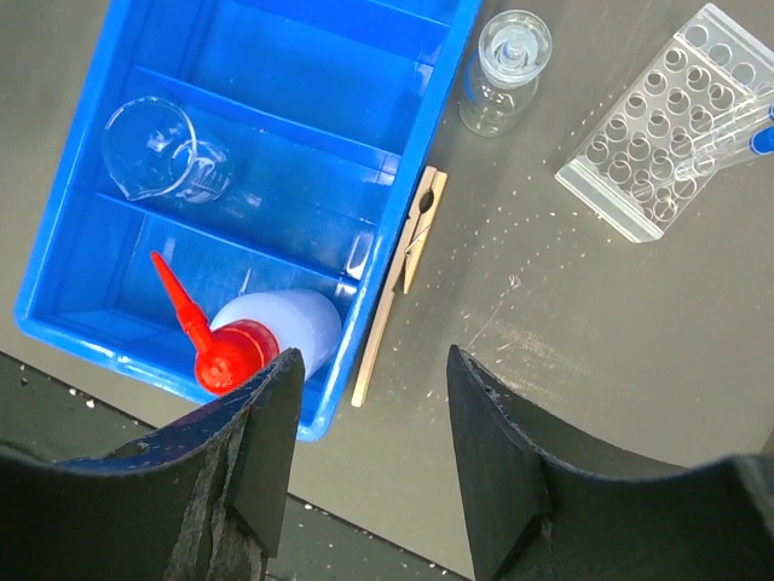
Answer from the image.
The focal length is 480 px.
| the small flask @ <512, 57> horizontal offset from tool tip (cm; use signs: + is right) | +7.1 |
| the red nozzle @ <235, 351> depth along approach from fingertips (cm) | 3.2 |
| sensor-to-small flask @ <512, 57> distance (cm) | 25.1 |
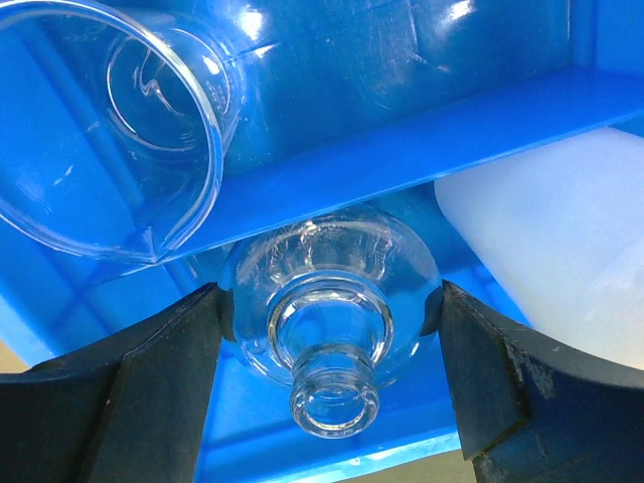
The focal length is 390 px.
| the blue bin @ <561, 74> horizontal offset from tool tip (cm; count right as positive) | +8.5 |
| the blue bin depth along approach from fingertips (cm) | 5.9 |
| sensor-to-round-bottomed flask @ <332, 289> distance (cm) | 11.2 |
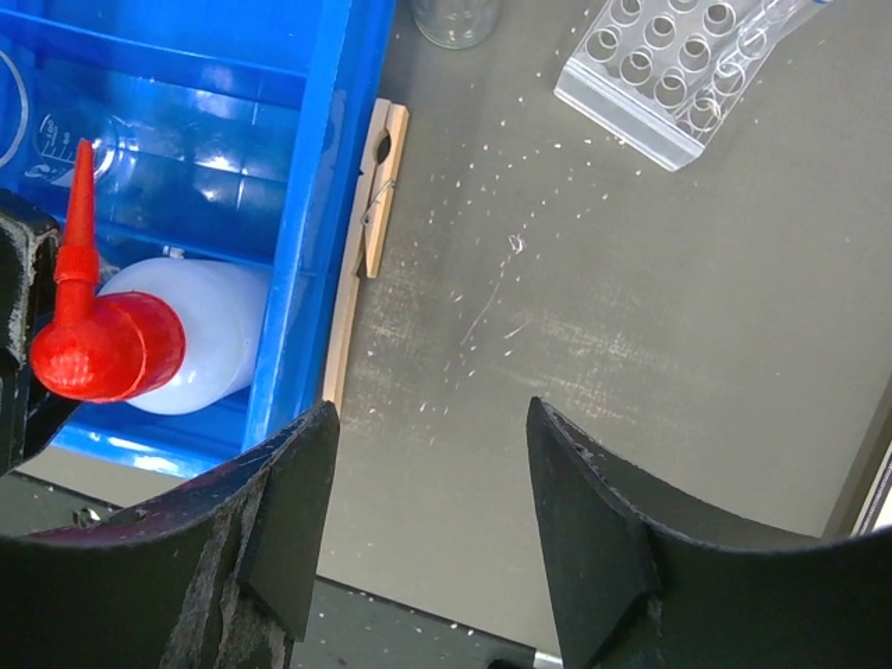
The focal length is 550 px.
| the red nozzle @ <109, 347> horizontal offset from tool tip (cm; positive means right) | -9.7 |
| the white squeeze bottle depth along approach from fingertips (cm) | 3.8 |
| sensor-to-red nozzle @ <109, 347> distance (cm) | 16.3 |
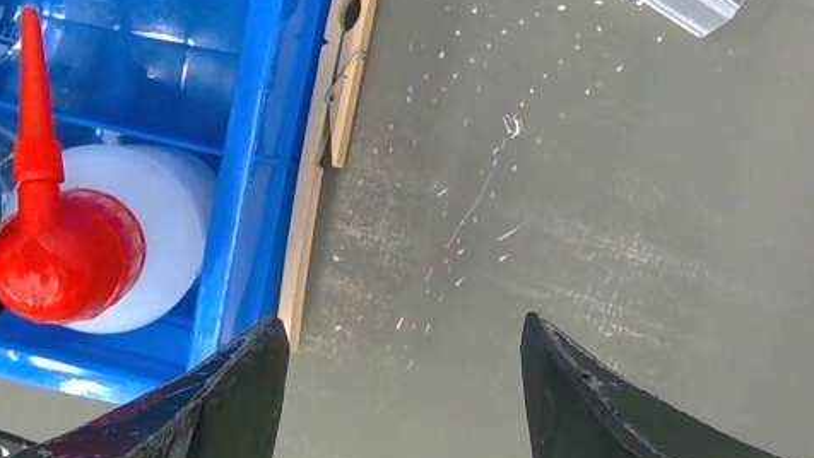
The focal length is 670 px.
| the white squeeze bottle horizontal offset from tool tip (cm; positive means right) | -8.7 |
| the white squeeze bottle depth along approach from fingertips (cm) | 4.4 |
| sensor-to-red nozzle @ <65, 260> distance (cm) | 17.7 |
